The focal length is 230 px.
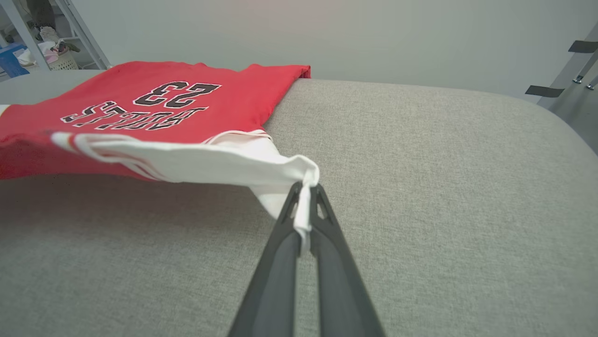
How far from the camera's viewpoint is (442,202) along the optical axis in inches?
7.48

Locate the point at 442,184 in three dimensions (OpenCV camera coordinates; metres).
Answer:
(0.129, 0.015, 0.203)

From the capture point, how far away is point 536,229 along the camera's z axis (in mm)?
175

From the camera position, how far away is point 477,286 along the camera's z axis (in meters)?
0.149

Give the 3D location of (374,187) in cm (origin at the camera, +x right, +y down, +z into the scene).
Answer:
(6.7, 1.7, 20.1)

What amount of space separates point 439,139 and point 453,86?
333mm

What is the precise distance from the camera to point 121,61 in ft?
2.264

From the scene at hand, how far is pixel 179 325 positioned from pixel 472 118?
13.82 inches

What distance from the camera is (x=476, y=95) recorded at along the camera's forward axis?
0.323m

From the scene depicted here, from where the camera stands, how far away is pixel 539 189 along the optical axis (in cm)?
20.1

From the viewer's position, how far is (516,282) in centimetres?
15.0

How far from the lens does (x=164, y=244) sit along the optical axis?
0.175 meters

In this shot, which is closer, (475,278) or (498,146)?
(475,278)

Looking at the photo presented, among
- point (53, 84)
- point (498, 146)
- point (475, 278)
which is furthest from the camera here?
point (53, 84)

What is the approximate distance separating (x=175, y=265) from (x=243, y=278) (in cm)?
5.2

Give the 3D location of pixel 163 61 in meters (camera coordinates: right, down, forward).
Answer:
(-0.383, -0.304, 0.643)

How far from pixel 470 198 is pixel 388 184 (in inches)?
2.68

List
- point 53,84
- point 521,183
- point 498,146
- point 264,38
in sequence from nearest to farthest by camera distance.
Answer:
point 521,183
point 498,146
point 53,84
point 264,38

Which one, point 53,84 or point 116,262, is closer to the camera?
point 116,262

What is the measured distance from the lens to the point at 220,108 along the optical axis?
0.271 m

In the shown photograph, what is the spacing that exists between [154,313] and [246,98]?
0.234 m

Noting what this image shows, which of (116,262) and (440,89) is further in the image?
(440,89)

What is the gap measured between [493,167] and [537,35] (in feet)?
1.204
